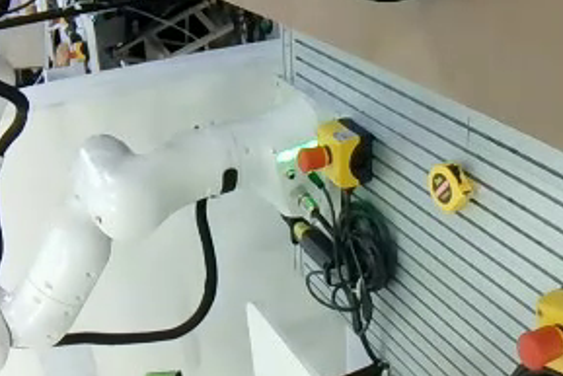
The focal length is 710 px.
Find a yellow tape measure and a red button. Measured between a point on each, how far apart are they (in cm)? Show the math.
Yellow tape measure: at (449, 182), depth: about 85.2 cm
Red button: at (540, 347), depth: about 65.1 cm
Difference in the image plane: about 17.1 cm
Depth difference = 85.2 - 65.1 = 20.1 cm
Distance = sqrt(difference in the image plane^2 + depth difference^2) = sqrt(17.1^2 + 20.1^2) = 26.4 cm
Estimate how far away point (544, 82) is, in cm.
50.6
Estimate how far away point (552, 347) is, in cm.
65.3
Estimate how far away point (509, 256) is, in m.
0.823
